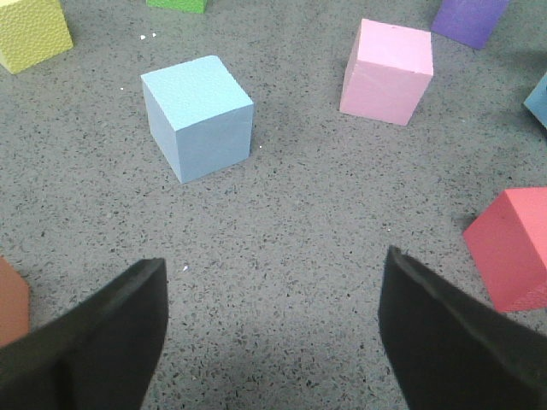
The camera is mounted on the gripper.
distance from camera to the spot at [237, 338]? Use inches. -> 10.2 inches
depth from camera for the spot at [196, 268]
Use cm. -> 28.2 centimetres
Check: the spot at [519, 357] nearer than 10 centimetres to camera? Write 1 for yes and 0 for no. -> 1
